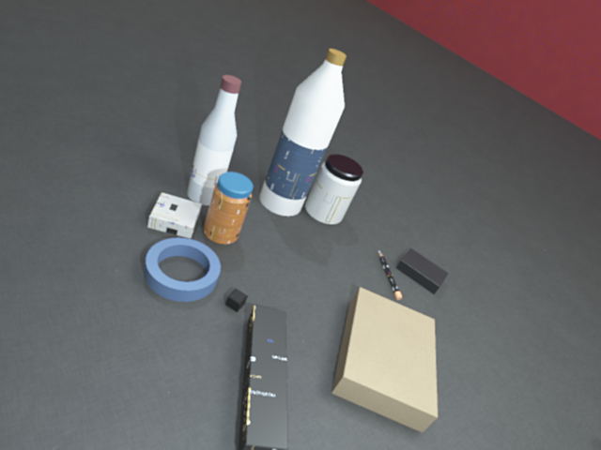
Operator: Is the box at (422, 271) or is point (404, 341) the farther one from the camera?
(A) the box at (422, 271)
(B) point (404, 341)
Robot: (A) the box at (422, 271)
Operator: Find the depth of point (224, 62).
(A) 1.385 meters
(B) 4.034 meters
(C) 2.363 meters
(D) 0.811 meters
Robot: (A) 1.385 meters
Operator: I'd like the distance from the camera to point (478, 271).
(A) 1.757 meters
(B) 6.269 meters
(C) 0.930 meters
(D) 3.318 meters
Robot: (C) 0.930 meters
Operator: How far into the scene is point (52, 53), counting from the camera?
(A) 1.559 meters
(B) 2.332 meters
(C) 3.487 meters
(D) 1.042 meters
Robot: (D) 1.042 meters
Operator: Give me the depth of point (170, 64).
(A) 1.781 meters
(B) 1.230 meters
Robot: (B) 1.230 meters
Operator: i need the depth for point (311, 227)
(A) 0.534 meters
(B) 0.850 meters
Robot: (B) 0.850 meters
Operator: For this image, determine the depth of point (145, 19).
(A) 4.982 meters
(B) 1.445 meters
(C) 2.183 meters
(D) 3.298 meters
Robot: (B) 1.445 meters
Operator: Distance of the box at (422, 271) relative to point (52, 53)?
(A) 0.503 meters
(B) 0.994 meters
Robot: (B) 0.994 meters
